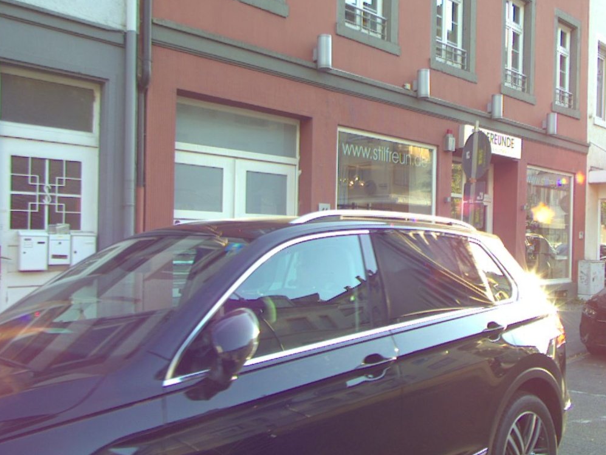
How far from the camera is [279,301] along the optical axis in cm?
386

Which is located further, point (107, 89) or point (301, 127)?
point (301, 127)

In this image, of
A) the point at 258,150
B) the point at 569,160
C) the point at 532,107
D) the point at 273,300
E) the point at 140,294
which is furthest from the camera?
the point at 569,160

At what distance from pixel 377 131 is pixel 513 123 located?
13.4 feet

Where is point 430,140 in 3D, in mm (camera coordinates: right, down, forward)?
(2189, -1437, 10398)

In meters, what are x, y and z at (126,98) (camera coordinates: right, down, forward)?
(-1.90, -1.33, 6.50)

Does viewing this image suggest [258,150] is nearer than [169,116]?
No

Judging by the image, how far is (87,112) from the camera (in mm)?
6560

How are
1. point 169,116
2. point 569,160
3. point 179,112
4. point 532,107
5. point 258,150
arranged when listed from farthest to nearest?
point 569,160
point 532,107
point 258,150
point 179,112
point 169,116

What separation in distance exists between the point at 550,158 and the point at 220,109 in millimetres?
8531

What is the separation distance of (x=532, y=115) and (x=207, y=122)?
314 inches

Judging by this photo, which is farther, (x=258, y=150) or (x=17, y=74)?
(x=258, y=150)

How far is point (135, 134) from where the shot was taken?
6.46 meters

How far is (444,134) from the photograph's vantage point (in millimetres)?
10552

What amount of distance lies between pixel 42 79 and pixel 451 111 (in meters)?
6.92

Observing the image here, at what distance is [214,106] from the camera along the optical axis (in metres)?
7.73

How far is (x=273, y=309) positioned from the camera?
391 cm

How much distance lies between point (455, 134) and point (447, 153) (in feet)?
1.12

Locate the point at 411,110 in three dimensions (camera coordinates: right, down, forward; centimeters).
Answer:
(178, -184, 994)

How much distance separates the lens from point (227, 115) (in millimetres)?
7848

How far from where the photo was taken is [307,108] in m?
8.34

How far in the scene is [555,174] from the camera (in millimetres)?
15513

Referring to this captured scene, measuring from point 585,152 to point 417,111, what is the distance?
664 centimetres
